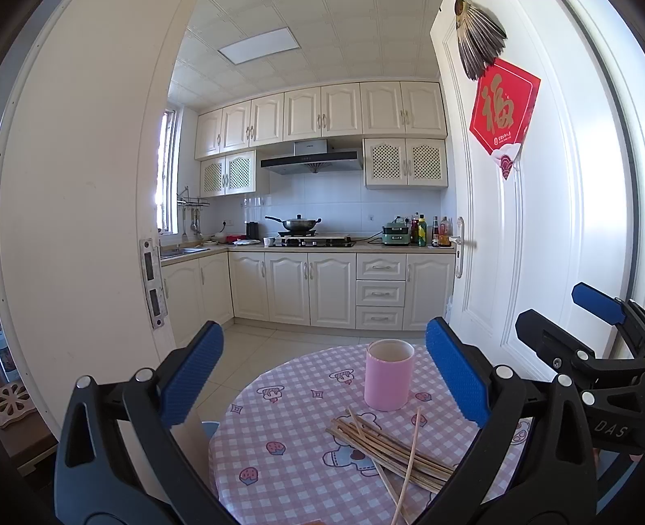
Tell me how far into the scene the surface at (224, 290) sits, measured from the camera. 219.7 centimeters
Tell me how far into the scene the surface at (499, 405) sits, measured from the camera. 5.2 centimeters
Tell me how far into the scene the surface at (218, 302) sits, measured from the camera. 211.6 centimeters
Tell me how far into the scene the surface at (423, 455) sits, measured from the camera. 25.4 centimeters
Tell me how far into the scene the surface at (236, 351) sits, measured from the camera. 185.4 centimeters
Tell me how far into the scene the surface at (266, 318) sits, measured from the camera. 228.9 centimeters
